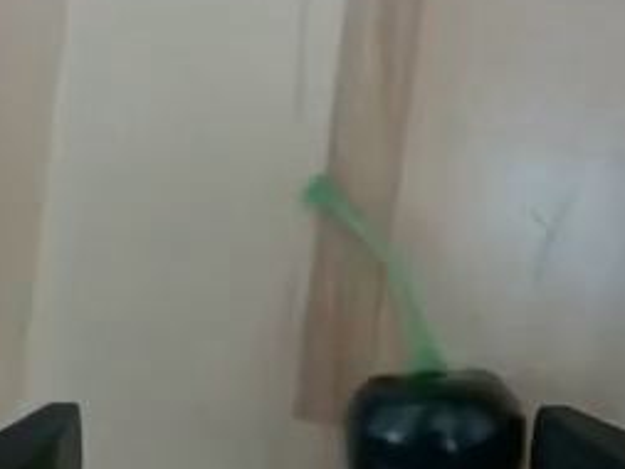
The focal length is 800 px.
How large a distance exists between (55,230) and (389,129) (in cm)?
5.5

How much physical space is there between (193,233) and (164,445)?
0.034m

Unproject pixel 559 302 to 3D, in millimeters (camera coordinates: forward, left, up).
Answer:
(124, -37, -10)

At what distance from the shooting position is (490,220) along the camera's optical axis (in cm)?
12.5

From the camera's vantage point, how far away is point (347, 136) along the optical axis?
12.6 centimetres

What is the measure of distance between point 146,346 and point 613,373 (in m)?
0.072

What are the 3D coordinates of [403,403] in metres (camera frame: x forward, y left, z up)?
(0.112, -0.012, -0.024)

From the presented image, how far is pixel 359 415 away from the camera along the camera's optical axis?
0.117 metres

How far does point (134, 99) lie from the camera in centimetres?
12.7

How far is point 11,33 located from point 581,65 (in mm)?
89

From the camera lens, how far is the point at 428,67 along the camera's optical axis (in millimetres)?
126

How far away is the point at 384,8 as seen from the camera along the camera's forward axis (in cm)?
12.7

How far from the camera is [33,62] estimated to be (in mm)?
127

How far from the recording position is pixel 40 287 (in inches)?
4.96

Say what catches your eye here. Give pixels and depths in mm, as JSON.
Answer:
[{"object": "dark cherry", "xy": [433, 452], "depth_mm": 109}]
